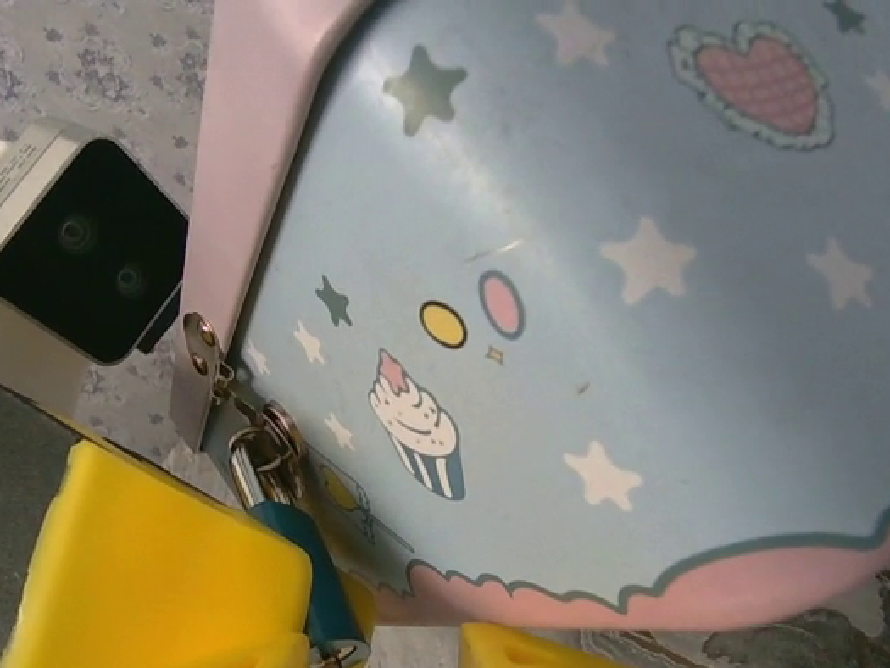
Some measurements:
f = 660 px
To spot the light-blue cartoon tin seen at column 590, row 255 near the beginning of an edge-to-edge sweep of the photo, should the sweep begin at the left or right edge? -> Right.
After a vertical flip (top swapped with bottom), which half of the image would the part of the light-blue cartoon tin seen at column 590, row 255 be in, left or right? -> Right.
